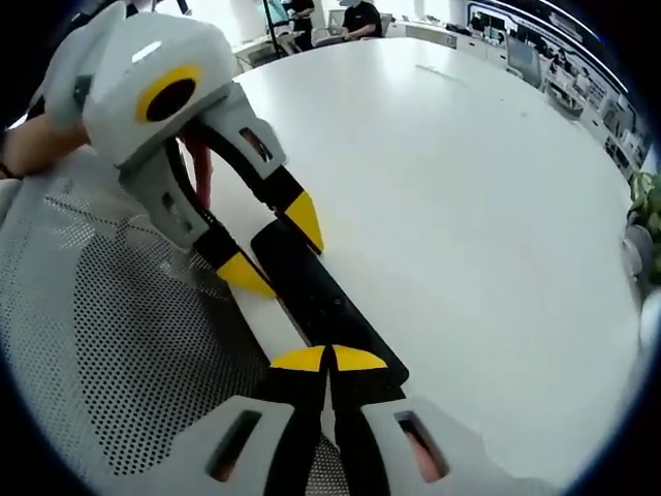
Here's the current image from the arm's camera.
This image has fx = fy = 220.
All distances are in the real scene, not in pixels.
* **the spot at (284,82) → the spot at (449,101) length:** 382 millimetres
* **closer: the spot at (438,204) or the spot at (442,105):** the spot at (438,204)
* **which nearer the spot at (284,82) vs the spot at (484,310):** the spot at (484,310)
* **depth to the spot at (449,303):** 147 millimetres
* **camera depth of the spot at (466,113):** 268 millimetres
